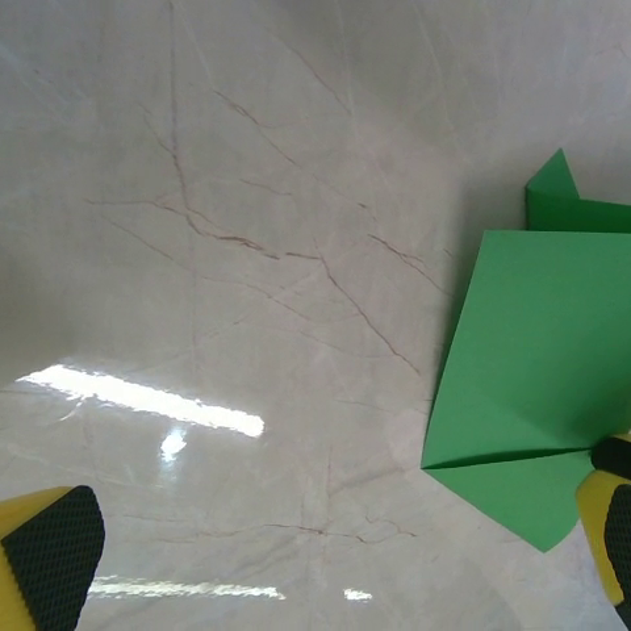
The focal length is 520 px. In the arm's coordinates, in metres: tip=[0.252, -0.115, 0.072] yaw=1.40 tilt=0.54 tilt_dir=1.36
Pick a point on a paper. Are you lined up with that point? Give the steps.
Paper: at (586, 301)
Spot straight below the gripper: (237, 366)
Offset right in the image ≈ 0.109 m
Offset up in the image ≈ 0.001 m
Image right, in the arm's axes = (cos(yaw), sin(yaw)) = (cos(1.40), sin(1.40)) = (0.170, 0.985)
Image up, in the arm's axes = (-sin(yaw), cos(yaw)) = (-0.985, 0.170)
Move = offset right × image right + offset up × image up = 0.109 × (0.170, 0.985) + 0.001 × (-0.985, 0.170) = (0.018, 0.108) m
Target = tip + move = (0.252, -0.115) + (0.018, 0.108) = (0.270, -0.007) m
Length of the move = √(0.018² + 0.108²) = 0.109 m
Lined up (within 0.02 m)? 0.109 ≥ 0.02, so no
